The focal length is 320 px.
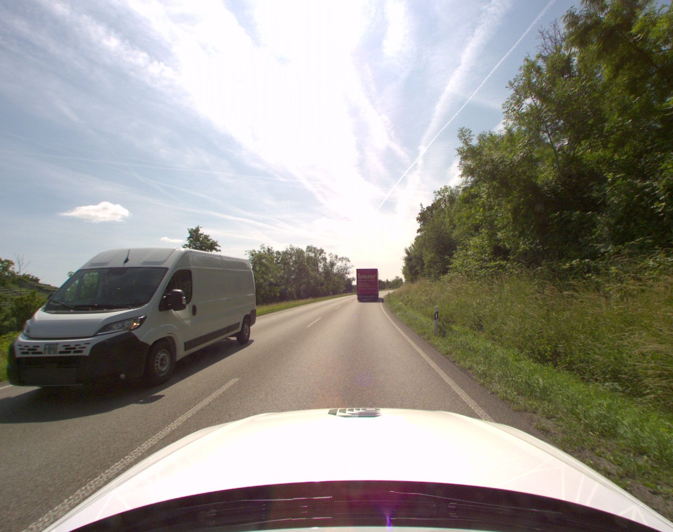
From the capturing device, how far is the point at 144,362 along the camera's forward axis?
565 centimetres

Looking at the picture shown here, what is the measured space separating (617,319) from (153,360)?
27.9 feet

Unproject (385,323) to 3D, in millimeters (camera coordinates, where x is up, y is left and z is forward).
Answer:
(-2526, -2124, 13755)

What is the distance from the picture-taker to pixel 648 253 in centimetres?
687

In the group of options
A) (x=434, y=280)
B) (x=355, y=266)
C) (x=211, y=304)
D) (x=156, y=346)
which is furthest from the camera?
(x=355, y=266)

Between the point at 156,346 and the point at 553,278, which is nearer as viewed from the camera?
the point at 156,346

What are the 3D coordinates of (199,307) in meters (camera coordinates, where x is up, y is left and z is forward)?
(-0.86, 2.83, 6.68)

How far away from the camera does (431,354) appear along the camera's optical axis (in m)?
7.11

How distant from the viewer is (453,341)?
833 cm

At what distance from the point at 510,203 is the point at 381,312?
10281 millimetres

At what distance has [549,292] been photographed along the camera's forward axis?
8.30 m

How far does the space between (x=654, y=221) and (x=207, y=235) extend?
149 feet

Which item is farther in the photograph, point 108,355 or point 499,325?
point 499,325

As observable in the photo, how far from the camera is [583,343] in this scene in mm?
5597

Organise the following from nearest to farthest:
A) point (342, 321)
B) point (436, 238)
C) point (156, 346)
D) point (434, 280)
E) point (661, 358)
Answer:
point (661, 358) → point (156, 346) → point (342, 321) → point (434, 280) → point (436, 238)

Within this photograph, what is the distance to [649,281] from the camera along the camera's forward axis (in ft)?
17.7

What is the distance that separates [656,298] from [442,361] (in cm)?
403

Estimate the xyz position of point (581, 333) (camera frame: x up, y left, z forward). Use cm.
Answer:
(-127, -462, 576)

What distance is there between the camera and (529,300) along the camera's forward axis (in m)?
9.05

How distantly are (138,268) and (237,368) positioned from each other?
3201 millimetres

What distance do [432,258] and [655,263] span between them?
936 inches

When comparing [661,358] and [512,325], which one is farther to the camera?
[512,325]

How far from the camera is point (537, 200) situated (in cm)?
1157
